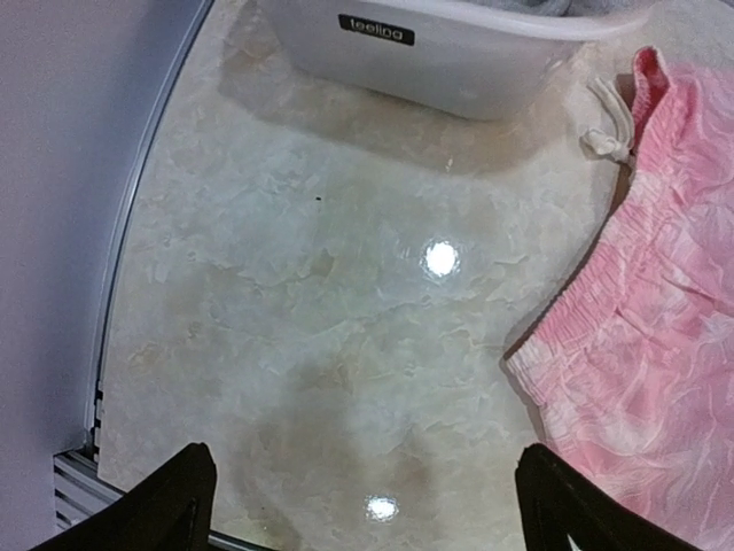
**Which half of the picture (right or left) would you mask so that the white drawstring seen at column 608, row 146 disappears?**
right

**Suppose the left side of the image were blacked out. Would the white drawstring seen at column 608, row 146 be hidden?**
no

